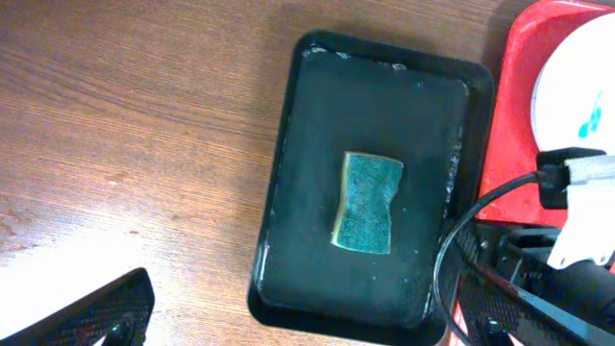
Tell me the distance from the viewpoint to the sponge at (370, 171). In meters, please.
0.294
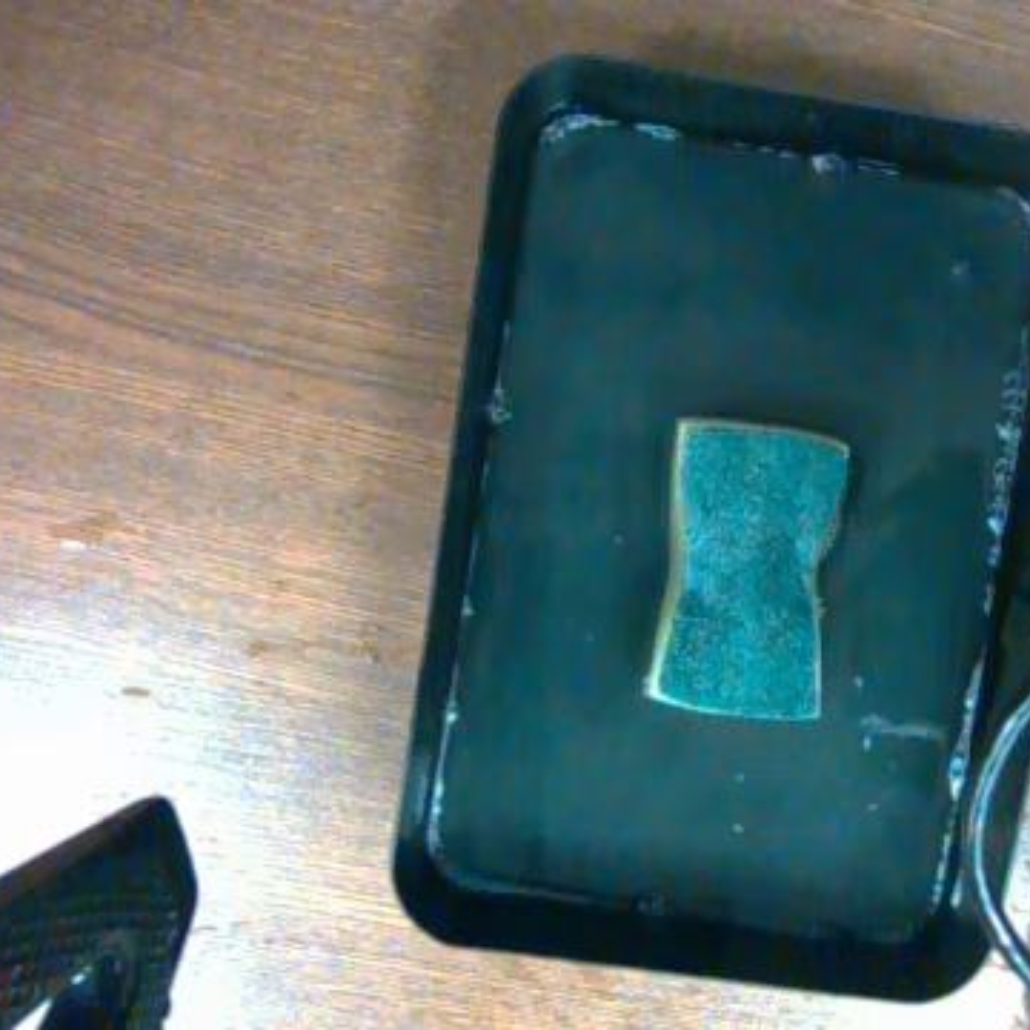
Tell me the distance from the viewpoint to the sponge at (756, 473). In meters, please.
0.308
